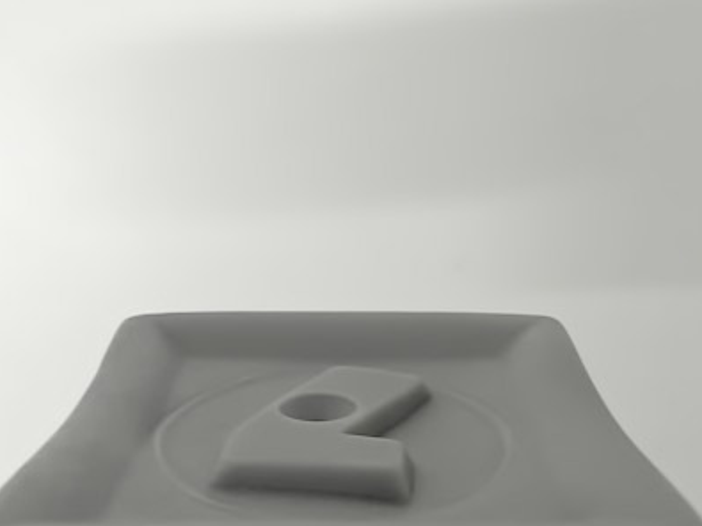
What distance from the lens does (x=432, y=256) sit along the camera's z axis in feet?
0.762

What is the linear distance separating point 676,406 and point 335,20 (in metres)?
0.135

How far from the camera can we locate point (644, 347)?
0.238m

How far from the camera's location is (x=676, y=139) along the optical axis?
226 millimetres

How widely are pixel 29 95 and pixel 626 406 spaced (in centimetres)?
17.3

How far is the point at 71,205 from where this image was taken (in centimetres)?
23.0

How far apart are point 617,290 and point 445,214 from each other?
5.0cm

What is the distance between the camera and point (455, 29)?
22.0 centimetres

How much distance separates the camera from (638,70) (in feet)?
0.729

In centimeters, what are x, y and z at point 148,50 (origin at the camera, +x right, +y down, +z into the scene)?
(-4.9, -5.1, 22.1)

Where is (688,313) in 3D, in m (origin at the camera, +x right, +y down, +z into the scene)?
(0.088, 0.013, 0.236)

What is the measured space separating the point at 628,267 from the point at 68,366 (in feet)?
0.490

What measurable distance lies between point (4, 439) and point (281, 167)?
107mm

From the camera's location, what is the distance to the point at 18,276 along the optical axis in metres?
0.234

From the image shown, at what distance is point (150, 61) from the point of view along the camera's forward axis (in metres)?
0.222

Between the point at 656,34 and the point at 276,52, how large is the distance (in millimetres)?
92

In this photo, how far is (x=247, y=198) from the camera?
9.03 inches

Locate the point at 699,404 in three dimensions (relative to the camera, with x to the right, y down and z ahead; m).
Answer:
(0.094, 0.038, 0.241)
